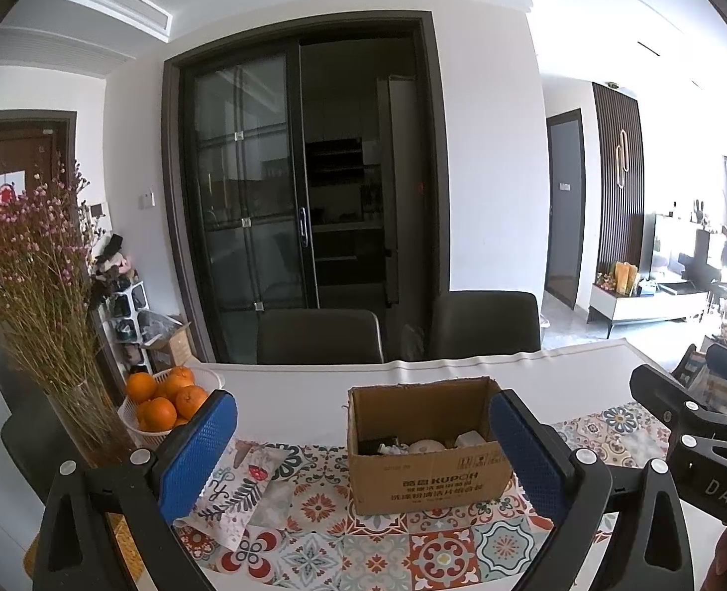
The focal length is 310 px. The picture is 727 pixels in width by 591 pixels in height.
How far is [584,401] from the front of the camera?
0.546m

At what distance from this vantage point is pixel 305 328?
0.864 m

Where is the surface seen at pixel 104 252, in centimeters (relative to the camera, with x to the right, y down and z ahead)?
(-167.3, -29.8, 144.1)

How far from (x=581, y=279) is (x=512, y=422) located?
10.761ft

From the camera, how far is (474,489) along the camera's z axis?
355mm

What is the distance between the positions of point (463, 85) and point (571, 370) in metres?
1.393

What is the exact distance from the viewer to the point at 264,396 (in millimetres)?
682

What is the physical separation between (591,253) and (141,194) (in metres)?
3.674

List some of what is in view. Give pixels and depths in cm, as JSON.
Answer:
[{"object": "patterned tile-print table runner", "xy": [391, 554], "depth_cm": 30.9}, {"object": "crumpled white printed tissue pack", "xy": [247, 490], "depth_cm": 37.8}]

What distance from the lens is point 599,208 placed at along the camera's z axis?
2125mm

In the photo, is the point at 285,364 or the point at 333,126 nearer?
the point at 285,364

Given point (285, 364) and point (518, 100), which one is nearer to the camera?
point (285, 364)

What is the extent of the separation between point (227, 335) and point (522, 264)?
6.157ft

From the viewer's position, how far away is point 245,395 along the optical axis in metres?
0.690

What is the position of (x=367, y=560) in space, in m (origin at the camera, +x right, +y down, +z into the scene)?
(0.006, 0.361, 0.301)

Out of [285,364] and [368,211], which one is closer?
[285,364]

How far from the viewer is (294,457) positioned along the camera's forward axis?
1.644 feet

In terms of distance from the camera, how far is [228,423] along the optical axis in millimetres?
104
